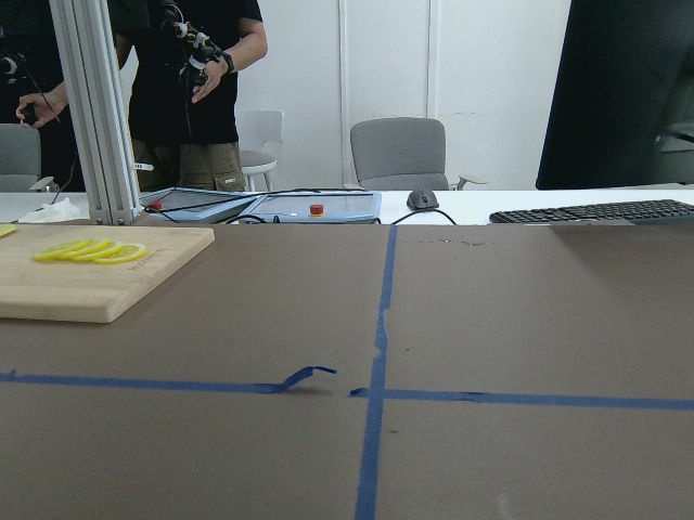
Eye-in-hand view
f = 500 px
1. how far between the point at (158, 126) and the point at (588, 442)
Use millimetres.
1588 mm or so.
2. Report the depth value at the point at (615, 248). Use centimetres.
I'd estimate 59.1 cm.
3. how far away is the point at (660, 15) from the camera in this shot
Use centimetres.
About 65.2 cm from the camera.
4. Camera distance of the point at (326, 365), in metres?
About 0.368 m from the camera.
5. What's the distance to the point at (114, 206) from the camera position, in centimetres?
Close to 70.5 cm.
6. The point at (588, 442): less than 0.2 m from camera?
No
